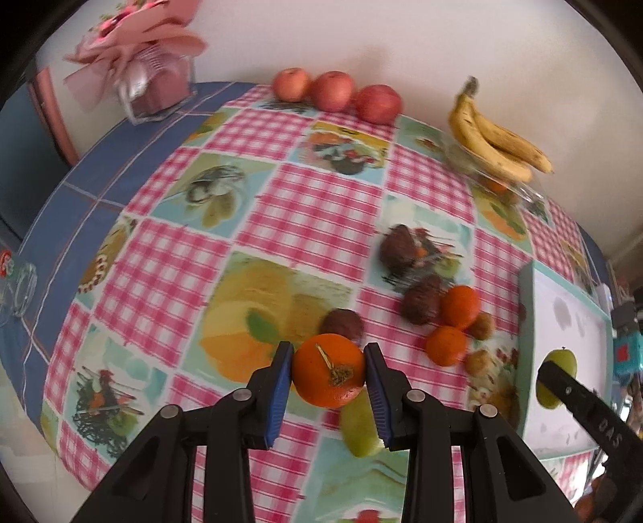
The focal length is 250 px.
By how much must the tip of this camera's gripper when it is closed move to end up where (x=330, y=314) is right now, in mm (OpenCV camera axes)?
(3, -13, 43)

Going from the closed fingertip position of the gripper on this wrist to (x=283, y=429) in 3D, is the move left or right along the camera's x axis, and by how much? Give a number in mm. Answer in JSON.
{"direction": "left", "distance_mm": 31}

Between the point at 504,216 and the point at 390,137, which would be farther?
the point at 390,137

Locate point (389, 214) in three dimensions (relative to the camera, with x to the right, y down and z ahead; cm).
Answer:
(6.7, -7.3, 24.9)

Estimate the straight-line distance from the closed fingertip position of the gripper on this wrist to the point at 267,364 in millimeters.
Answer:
68

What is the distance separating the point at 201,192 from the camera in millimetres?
234

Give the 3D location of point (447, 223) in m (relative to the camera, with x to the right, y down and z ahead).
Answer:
(0.139, -0.069, 0.254)

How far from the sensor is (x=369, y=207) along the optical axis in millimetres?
249

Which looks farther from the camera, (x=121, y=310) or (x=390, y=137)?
(x=390, y=137)

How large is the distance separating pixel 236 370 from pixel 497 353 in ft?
0.801

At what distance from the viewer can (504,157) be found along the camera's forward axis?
0.248 m

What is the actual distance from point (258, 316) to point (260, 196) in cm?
12.7

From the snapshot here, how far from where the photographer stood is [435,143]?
0.341 m

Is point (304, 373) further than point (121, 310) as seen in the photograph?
No

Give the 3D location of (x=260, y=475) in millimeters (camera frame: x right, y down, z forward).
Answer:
(-48, 141, 136)

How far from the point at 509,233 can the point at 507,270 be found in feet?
0.215

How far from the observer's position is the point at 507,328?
0.213 m

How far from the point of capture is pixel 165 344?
16.8cm

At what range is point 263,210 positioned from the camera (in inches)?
9.17

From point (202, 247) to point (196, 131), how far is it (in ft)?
0.730

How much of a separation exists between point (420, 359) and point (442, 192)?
0.687 feet

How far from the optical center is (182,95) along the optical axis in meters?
0.309

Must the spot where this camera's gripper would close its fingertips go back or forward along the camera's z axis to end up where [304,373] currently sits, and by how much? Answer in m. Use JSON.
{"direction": "back", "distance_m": 0.035}

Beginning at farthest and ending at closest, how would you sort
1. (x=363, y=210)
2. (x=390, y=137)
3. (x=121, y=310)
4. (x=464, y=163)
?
(x=390, y=137), (x=464, y=163), (x=363, y=210), (x=121, y=310)

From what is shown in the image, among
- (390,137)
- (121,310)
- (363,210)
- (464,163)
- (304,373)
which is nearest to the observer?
(304,373)

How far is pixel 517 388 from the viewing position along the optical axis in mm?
175

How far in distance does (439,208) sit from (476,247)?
0.063m
